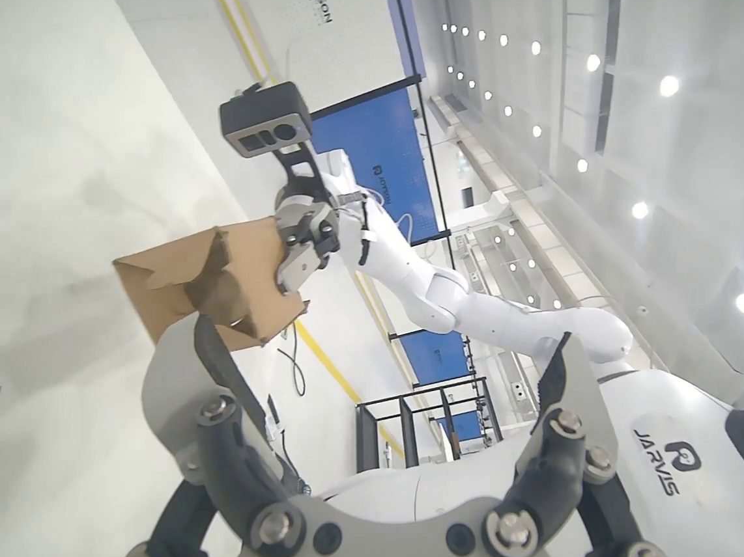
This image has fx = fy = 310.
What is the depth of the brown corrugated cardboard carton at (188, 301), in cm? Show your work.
Real size: about 9.3 cm
Endpoints: (140, 317), (275, 274)
Apparent size = sqrt((275 - 140)^2 + (317 - 274)^2) = 142 px
Distance from the camera = focal length * real size / apparent size = 310 * 9.3 / 142 = 20.3 cm
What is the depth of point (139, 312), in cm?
20.3
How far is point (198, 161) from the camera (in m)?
0.46
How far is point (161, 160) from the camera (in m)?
0.39
